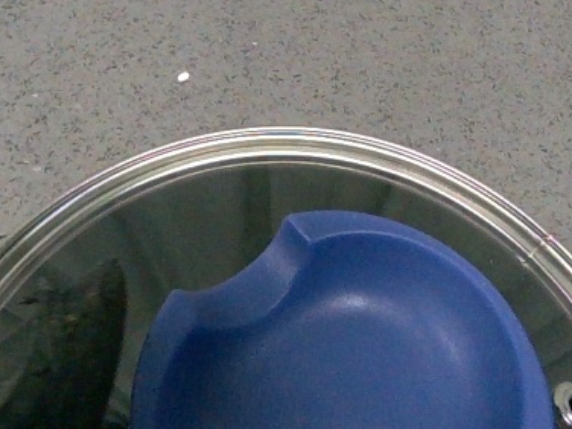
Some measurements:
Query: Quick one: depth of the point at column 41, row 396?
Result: 7.5 centimeters
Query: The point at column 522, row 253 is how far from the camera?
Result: 14.7 centimeters
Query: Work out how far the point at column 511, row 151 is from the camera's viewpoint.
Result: 28.7 centimeters
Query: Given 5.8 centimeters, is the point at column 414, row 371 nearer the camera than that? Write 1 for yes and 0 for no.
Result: 0
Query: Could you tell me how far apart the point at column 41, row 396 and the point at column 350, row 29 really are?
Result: 28.4 centimeters
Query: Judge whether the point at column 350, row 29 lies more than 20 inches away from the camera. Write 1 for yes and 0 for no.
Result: 0
